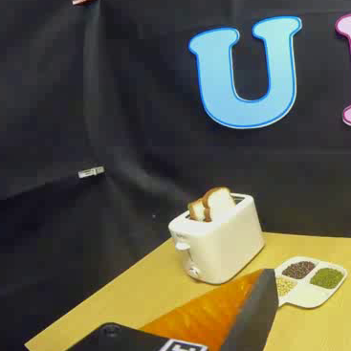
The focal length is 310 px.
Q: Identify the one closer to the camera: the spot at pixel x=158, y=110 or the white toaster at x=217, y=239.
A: The white toaster at x=217, y=239 is the nearer one.
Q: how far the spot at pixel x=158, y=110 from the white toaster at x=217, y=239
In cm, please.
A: My estimate is 55.6 centimeters.
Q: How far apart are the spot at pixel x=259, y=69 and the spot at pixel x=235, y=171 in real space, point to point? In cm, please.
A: approx 34.8 centimeters
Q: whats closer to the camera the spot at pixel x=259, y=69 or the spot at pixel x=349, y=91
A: The spot at pixel x=349, y=91, I think.
